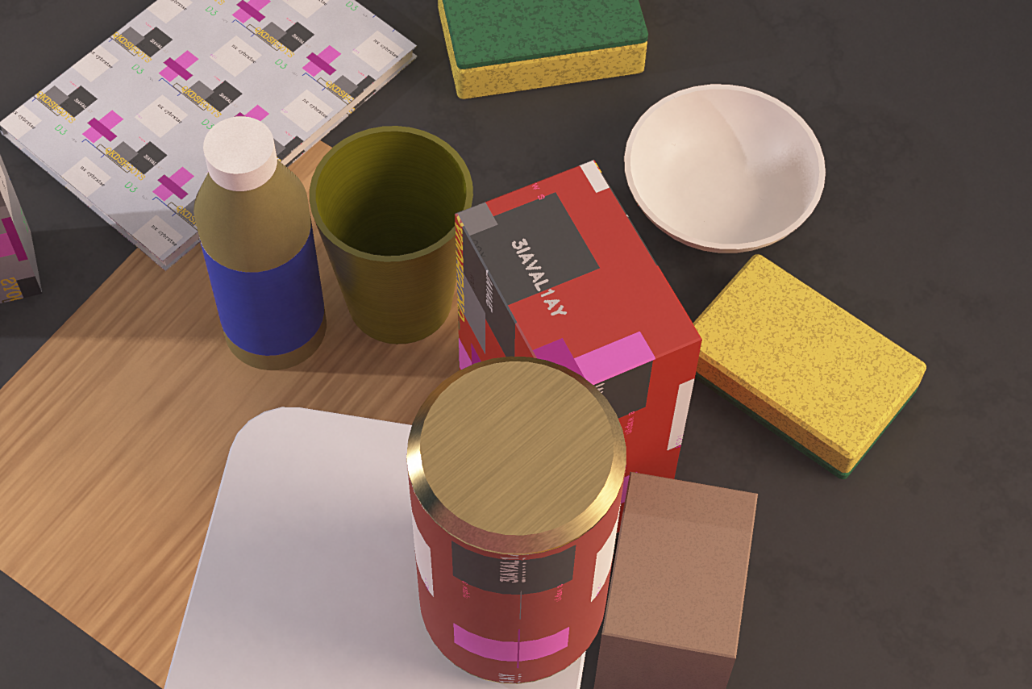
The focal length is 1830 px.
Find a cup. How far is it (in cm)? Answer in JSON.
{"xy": [392, 215], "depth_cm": 90.6}
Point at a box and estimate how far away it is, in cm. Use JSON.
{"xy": [676, 586], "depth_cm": 77.2}
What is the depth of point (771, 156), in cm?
95.9
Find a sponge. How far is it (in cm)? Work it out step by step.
Position in the image: (803, 365)
Edge pixels: (711, 302), (888, 425)
Size in the image = √((888 - 711)² + (425 - 302)²) = 216 px
Real size ≈ 10.3 cm
Depth = focal length · real size / size in the image = 1830 · 10.3 / 216 = 87.3 cm
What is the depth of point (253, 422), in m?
0.688
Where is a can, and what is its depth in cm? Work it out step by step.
Position in the image: (514, 515)
Edge pixels: (412, 520), (617, 520)
Size in the image = 617 - 412 = 205 px
Real size ≈ 6.3 cm
Depth = focal length · real size / size in the image = 1830 · 6.3 / 205 = 56.2 cm
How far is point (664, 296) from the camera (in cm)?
73.3
